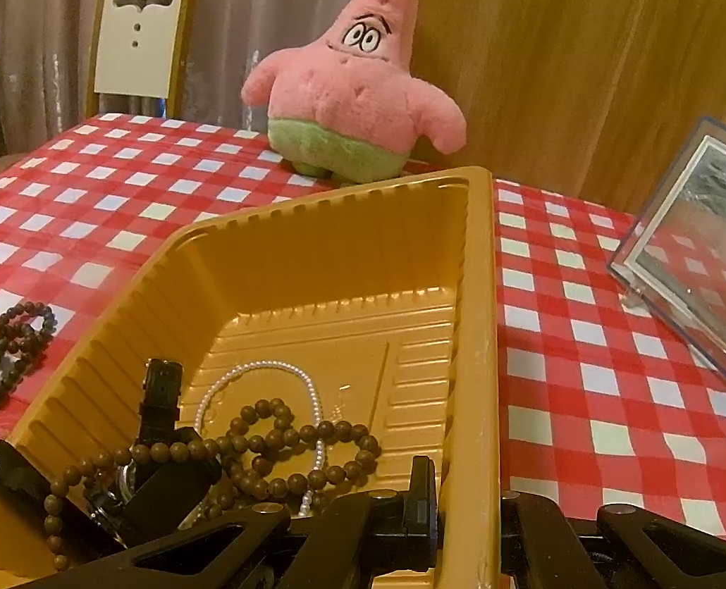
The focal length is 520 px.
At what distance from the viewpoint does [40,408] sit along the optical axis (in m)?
0.20

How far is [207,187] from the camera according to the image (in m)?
0.51

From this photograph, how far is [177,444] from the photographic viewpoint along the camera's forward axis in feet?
0.69

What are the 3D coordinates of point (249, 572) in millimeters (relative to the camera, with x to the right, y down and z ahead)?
(-18, 40, 68)

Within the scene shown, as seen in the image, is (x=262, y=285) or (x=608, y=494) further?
(x=262, y=285)

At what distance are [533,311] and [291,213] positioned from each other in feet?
0.66

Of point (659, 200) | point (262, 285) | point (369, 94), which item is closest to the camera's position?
point (262, 285)

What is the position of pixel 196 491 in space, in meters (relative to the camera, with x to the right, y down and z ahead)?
(-0.074, 0.083, 0.209)

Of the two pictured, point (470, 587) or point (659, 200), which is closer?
point (470, 587)

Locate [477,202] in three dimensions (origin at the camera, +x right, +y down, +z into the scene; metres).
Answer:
(0.052, -0.043, 0.239)

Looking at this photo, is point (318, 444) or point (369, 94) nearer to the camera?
point (318, 444)

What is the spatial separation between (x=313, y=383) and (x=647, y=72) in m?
0.51

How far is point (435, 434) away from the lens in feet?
0.67

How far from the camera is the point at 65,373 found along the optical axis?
225 millimetres

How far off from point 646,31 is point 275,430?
0.55 m

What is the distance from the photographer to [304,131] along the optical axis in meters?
0.50

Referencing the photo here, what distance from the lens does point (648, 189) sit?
56.7 cm

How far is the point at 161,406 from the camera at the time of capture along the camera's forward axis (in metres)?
0.21

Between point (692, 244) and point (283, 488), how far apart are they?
37.2 centimetres

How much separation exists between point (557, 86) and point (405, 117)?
0.19m

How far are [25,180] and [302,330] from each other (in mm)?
411

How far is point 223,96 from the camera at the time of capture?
153.3 centimetres

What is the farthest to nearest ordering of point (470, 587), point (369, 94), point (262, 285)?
1. point (369, 94)
2. point (262, 285)
3. point (470, 587)
